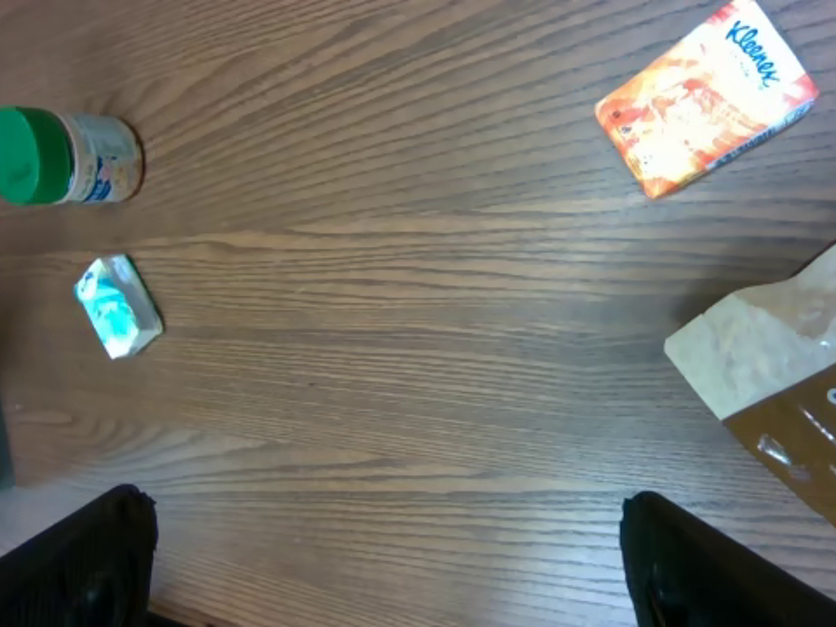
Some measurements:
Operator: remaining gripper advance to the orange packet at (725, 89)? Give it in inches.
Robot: approximately 7.2 in
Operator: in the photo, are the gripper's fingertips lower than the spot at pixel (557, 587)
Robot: no
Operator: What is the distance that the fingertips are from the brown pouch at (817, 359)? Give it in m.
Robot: approximately 0.210 m
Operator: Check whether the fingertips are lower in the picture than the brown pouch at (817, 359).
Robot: yes
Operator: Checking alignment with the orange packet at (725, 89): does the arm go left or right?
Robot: right
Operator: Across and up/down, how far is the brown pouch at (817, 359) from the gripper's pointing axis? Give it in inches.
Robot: right: 6.5 in, down: 1.5 in
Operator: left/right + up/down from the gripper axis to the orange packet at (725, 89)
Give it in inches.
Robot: right: 5.3 in, up: 2.3 in
